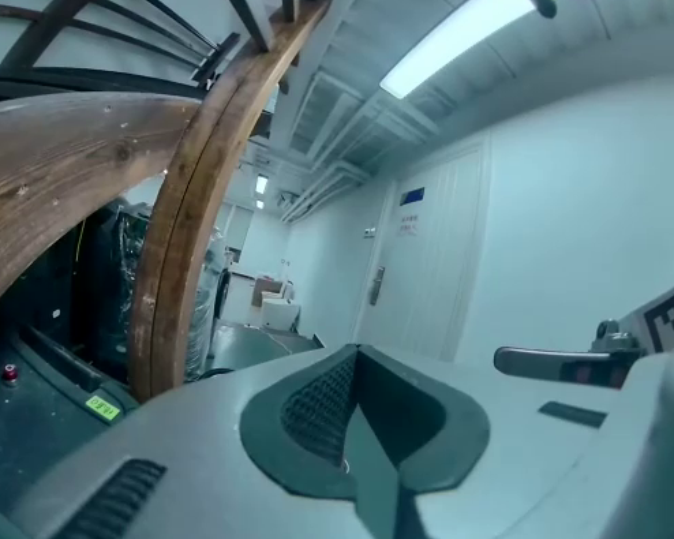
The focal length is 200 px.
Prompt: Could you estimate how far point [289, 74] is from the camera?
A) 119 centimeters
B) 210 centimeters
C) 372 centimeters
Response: A

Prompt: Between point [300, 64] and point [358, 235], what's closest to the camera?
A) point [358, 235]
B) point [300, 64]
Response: B

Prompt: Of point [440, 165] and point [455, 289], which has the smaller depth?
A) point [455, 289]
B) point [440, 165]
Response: A

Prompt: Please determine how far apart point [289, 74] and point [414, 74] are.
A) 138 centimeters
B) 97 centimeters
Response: B

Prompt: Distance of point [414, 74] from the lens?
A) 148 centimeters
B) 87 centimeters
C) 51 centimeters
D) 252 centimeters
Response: B

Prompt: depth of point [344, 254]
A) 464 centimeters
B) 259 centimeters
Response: B

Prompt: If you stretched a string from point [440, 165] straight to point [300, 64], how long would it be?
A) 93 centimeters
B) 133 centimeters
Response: B

